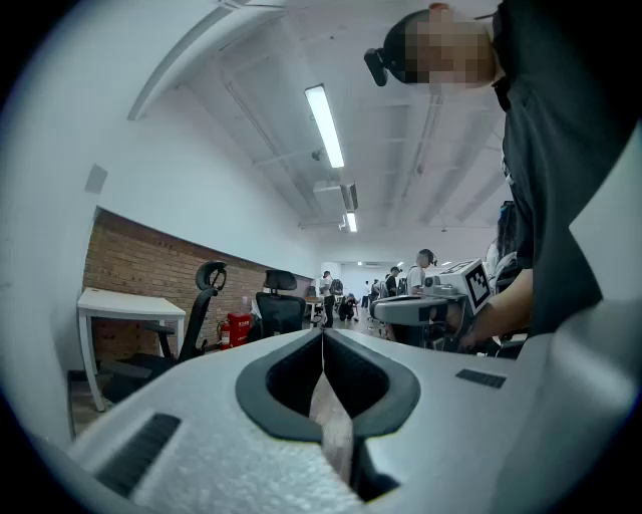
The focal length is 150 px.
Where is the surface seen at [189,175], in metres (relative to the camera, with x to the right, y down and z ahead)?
(-1.576, -0.948, 1.336)

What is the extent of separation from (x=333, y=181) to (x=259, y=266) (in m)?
2.195

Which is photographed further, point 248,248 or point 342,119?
point 248,248

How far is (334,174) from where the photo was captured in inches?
114.27

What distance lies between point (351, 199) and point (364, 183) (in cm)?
72.8

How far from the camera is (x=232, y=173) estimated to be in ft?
6.553

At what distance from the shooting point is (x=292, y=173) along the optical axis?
2.847m

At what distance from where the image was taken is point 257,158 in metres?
2.346

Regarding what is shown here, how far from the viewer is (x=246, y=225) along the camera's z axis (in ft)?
7.922

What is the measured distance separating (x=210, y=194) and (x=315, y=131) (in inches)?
70.42

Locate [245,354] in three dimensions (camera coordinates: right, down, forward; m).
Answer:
(-0.040, 0.052, 0.066)

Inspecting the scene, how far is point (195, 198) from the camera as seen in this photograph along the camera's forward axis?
147.4 cm

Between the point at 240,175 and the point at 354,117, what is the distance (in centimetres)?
199.3

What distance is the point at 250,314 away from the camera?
2409 millimetres

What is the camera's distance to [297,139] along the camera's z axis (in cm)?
210.3

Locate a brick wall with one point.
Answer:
(131, 266)

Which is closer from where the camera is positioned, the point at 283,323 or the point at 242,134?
the point at 283,323

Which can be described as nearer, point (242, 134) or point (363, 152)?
point (242, 134)
